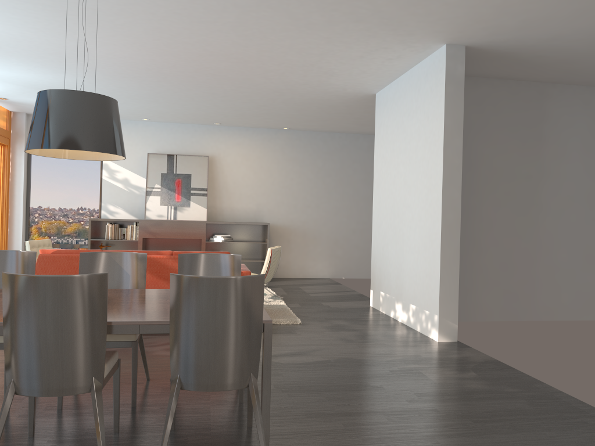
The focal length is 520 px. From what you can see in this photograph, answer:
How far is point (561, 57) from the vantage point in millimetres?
5760

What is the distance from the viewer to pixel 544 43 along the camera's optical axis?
5352 millimetres

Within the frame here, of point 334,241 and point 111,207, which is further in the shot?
point 334,241

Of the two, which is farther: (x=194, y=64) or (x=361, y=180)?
(x=361, y=180)

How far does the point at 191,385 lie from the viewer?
2.56m

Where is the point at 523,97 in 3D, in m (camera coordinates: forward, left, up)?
(6.75, -2.96, 1.58)

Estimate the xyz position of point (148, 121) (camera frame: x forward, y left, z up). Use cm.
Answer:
(1042, 301, 196)

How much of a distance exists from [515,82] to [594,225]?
221 cm

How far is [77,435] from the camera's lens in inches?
114

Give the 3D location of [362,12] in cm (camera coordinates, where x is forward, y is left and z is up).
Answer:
(468, -59, 187)

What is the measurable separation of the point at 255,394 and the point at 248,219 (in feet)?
27.1

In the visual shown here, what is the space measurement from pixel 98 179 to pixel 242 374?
8712 mm

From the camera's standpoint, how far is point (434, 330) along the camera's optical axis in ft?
18.1

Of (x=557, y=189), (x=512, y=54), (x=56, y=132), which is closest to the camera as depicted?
(x=56, y=132)

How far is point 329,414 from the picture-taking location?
3309 millimetres

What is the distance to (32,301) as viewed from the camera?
2336mm

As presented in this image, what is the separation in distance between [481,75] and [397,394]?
447 centimetres

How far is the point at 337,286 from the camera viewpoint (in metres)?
9.76

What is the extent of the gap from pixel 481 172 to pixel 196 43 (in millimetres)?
3856

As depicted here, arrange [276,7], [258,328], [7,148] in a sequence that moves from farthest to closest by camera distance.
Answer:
1. [7,148]
2. [276,7]
3. [258,328]

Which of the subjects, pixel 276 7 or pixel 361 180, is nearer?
pixel 276 7

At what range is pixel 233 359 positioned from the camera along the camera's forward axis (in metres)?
2.55

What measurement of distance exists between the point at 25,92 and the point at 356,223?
22.0 feet
